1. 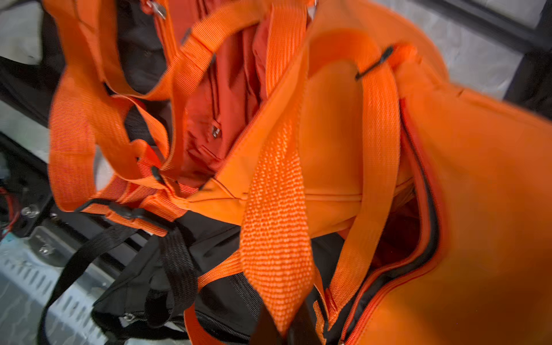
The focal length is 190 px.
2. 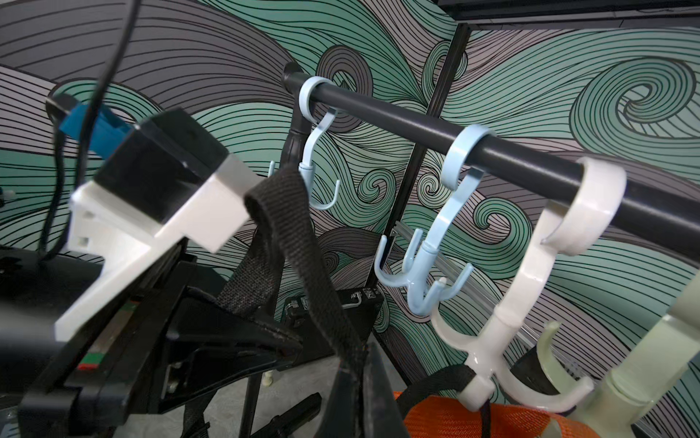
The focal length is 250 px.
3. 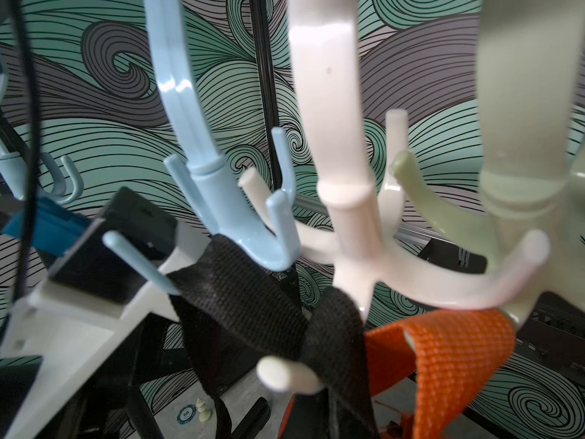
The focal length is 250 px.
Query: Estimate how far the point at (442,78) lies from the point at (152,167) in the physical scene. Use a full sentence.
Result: The real-world distance between the point at (152,167) and the point at (442,78) is approximately 0.62 m.
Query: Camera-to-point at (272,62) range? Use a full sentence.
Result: The point at (272,62) appears at a camera distance of 0.67 m.
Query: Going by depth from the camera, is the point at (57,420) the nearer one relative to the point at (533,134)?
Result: No
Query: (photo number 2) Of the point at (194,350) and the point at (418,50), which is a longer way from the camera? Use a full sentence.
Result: Checking the point at (194,350) against the point at (418,50), the farther from the camera turns out to be the point at (418,50).
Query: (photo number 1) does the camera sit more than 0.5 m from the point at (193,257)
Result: No
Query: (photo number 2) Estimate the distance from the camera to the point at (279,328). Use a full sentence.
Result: The point at (279,328) has a depth from the camera of 0.16 m.
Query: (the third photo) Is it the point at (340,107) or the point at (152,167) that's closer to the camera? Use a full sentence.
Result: Measured from the camera, the closer of the point at (340,107) and the point at (152,167) is the point at (340,107).
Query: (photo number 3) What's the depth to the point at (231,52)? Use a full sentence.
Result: From where the picture was taken, the point at (231,52) is about 0.65 m away.
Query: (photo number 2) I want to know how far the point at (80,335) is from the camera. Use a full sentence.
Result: The point at (80,335) has a depth from the camera of 0.11 m.
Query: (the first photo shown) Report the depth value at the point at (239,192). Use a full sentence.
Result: The camera is separated from the point at (239,192) by 0.16 m.
